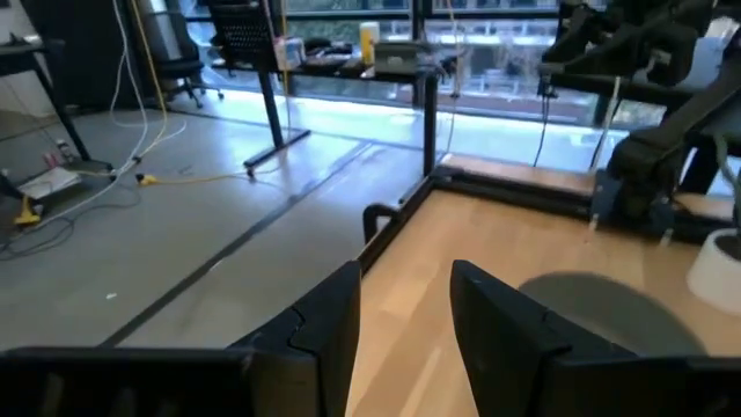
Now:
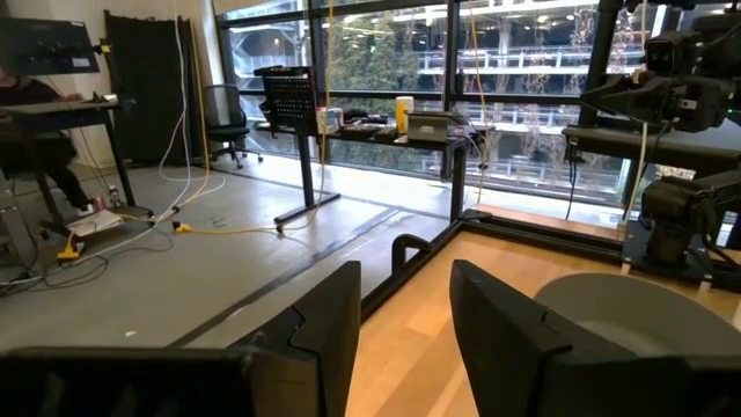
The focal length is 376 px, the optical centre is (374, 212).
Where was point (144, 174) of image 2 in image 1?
[94, 120]
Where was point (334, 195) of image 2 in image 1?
[303, 131]
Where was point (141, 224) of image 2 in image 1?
[102, 179]
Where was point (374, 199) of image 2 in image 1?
[345, 134]
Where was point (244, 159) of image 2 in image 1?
[204, 96]
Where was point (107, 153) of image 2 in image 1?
[44, 101]
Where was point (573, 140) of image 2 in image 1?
[547, 74]
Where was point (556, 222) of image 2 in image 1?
[527, 173]
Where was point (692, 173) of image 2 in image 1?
[663, 112]
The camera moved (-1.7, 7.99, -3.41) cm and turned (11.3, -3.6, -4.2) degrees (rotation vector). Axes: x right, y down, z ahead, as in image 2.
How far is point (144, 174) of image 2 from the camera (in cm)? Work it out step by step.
Match in image 1: (94, 120)
Lens distortion: small
Without the rotation = (94, 120) rotated by (-11.3, 3.6, 4.2) degrees = (141, 180)
Parallax in y = 180 - 174 = 6 px, too small to triangulate
Depth ~ 427.5 cm
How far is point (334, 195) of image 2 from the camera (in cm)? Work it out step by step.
Match in image 1: (303, 131)
Lens distortion: small
Without the rotation = (303, 131) rotated by (-11.3, 3.6, 4.2) degrees = (332, 203)
Parallax in y = 203 - 195 = 8 px, too small to triangulate
Depth ~ 356.4 cm
